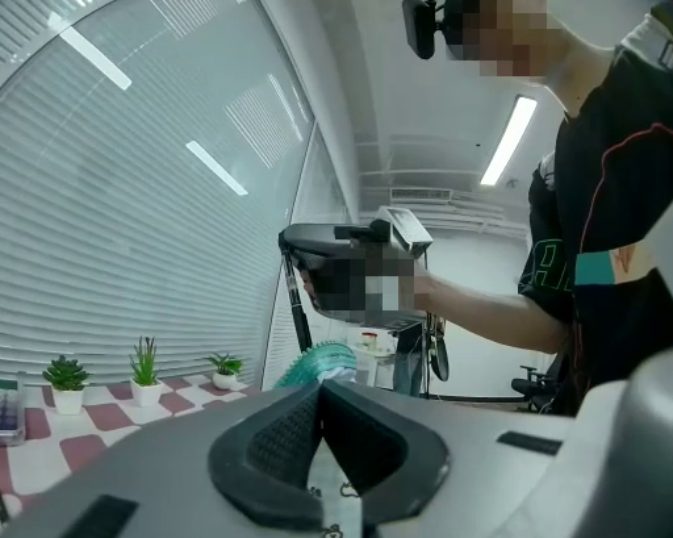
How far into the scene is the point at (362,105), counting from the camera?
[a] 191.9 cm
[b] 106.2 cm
a
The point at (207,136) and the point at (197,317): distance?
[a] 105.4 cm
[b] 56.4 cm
b
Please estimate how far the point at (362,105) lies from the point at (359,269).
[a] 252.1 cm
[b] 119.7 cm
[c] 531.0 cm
a
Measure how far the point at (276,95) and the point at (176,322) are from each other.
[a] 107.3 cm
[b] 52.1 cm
a
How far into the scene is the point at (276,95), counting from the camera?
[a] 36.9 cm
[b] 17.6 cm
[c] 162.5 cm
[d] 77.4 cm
d
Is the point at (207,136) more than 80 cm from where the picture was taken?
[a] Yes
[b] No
b
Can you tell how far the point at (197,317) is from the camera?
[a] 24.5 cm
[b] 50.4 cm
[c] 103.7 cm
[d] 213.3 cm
b
